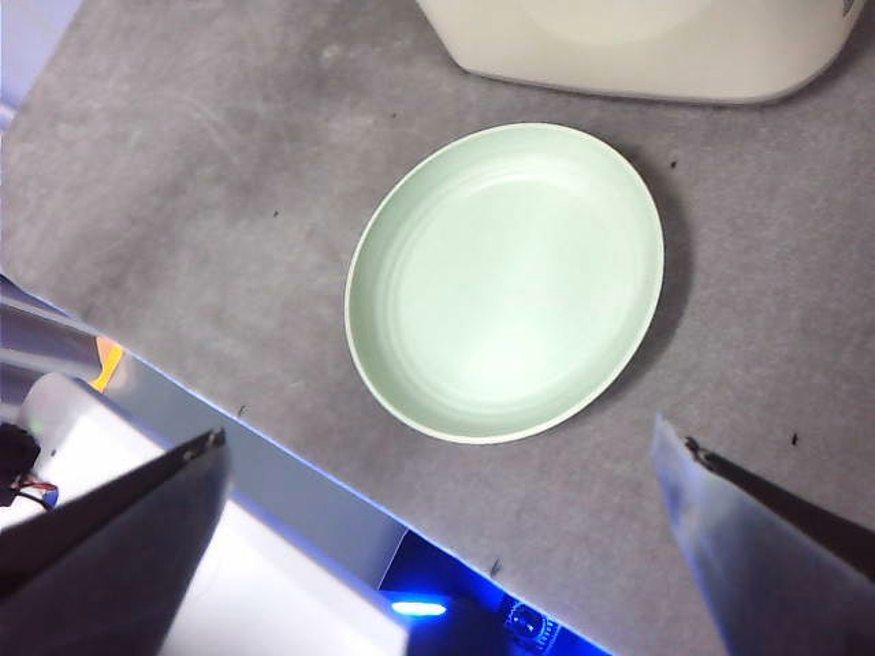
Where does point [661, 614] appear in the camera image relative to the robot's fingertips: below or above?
Below

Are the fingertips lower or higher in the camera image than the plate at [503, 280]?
Lower

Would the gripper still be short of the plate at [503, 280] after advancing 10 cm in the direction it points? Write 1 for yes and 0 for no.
1

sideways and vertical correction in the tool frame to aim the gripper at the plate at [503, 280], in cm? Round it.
Right 3 cm, down 4 cm

